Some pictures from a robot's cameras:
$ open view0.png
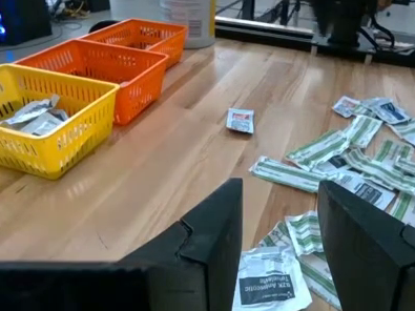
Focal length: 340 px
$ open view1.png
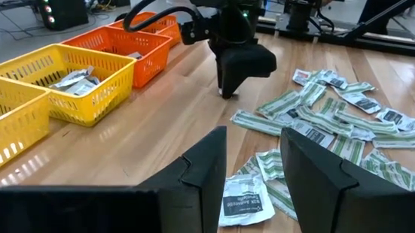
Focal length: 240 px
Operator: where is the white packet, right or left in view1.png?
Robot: right
